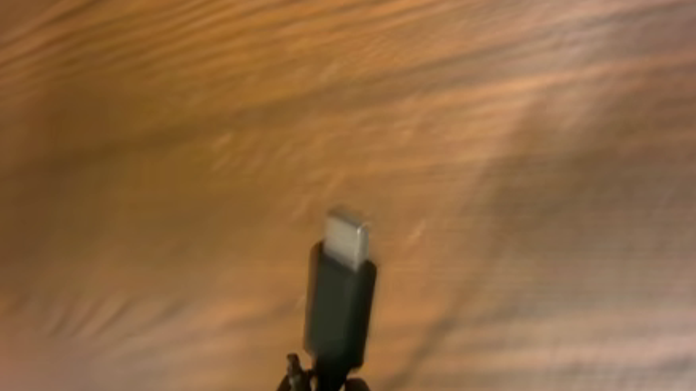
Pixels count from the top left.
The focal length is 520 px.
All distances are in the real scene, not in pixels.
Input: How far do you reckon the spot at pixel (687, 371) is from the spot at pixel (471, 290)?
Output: ~7.2 cm
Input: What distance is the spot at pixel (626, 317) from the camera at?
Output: ~16.8 cm
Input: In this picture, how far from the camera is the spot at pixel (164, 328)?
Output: ~29.2 cm
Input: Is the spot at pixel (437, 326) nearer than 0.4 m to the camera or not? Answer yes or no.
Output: yes
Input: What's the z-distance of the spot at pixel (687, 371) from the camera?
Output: ~16.3 cm
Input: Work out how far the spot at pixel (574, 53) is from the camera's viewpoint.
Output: ~15.6 cm
